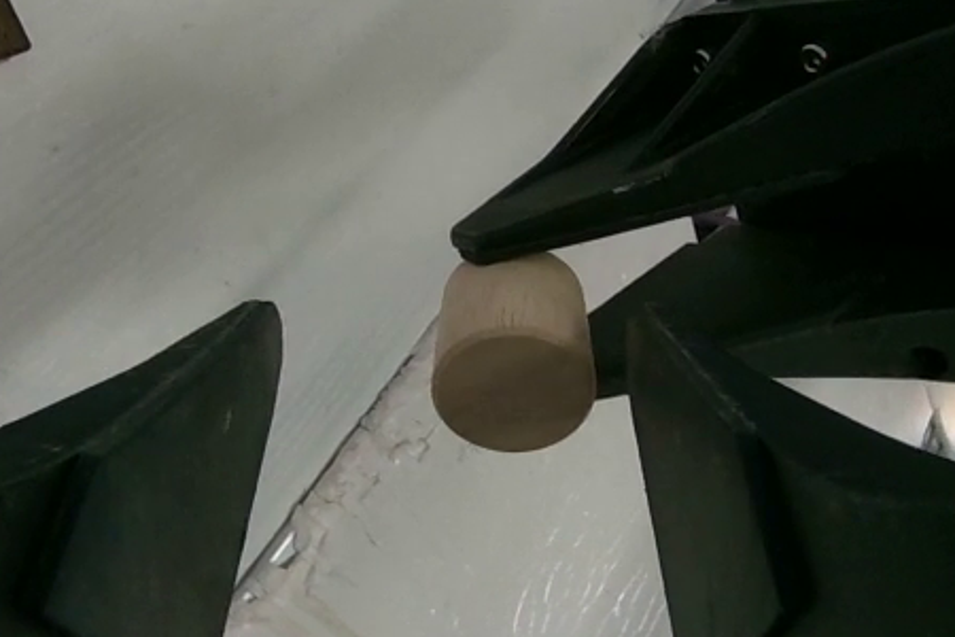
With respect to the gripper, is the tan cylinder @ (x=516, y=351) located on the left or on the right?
right
